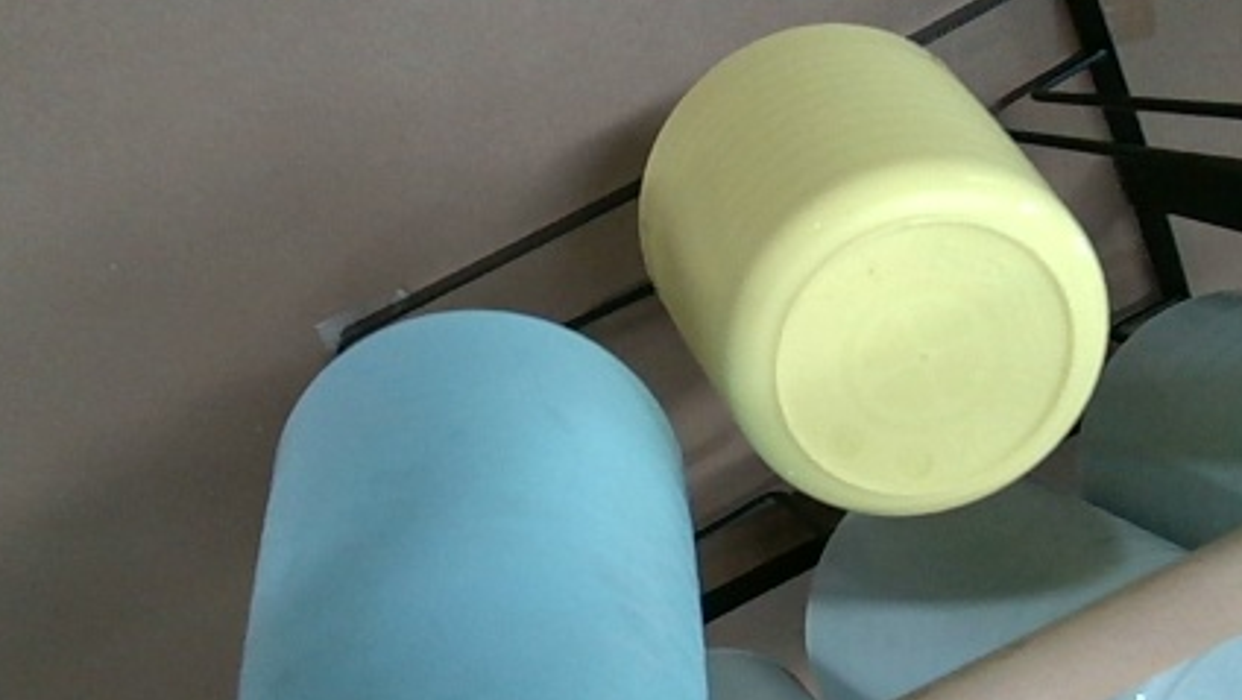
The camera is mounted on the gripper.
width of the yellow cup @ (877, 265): 2.3 inches
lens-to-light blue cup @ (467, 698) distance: 4.8 inches
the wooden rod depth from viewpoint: 6.7 inches
